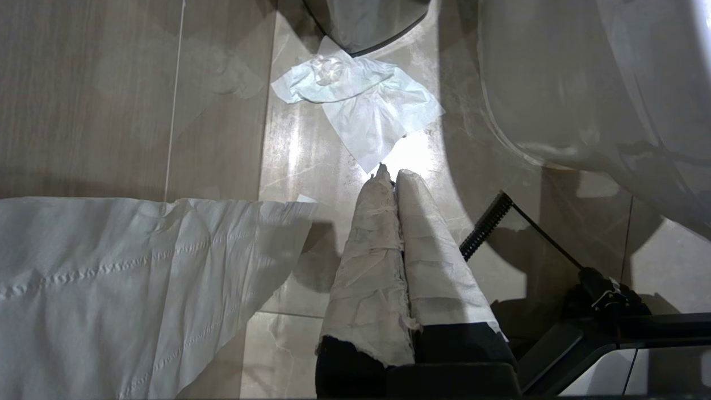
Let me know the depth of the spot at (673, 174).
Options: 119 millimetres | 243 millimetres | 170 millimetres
243 millimetres

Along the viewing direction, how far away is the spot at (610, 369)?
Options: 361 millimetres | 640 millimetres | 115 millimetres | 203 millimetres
361 millimetres

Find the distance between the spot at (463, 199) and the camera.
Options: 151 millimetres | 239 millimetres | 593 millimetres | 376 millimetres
593 millimetres

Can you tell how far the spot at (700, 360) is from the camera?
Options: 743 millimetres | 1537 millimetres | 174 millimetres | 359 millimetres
359 millimetres

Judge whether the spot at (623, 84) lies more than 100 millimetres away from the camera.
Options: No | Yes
Yes

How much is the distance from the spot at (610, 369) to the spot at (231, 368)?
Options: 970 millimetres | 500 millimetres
500 millimetres

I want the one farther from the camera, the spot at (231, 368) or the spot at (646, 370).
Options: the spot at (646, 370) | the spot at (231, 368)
the spot at (231, 368)

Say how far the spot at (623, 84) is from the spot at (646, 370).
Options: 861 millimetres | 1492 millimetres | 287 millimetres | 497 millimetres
287 millimetres

